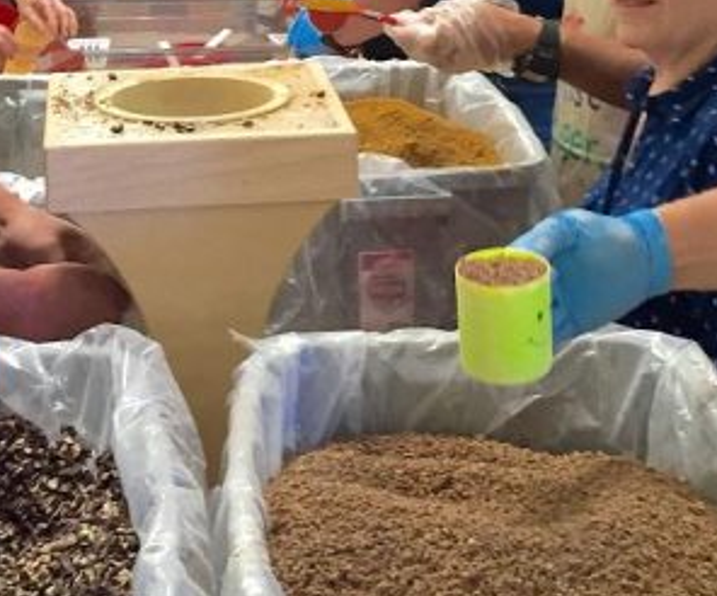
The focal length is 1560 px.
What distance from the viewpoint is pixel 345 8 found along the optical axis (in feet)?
8.15

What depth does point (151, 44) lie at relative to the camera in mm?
2776

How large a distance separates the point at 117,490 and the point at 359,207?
0.71m

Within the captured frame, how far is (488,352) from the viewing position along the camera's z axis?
124cm

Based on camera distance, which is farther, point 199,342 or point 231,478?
point 199,342

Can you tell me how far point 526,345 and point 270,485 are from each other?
258mm

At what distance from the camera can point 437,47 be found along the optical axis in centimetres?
206

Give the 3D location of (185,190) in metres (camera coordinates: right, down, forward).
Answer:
(-0.17, -0.10, 1.50)

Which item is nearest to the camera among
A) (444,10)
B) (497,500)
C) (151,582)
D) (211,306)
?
(151,582)

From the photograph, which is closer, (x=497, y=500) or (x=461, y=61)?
(x=497, y=500)

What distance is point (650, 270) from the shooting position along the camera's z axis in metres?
1.45

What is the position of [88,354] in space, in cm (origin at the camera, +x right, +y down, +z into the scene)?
(-25, 5, 145)

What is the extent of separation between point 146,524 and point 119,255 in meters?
0.40

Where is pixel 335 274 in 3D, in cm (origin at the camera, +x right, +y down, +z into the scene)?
(-3, -3, 198)

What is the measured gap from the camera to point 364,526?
1238mm

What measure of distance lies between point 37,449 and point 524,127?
1.01 metres

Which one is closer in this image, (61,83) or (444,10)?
(61,83)

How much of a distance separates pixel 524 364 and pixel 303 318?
2.50ft

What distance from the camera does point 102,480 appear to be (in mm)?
1333

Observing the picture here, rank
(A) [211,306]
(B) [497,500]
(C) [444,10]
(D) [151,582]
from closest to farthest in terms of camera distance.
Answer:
(D) [151,582] → (B) [497,500] → (A) [211,306] → (C) [444,10]

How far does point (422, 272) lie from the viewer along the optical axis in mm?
2013

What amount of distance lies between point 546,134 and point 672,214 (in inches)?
44.7

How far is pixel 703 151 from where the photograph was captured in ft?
5.21
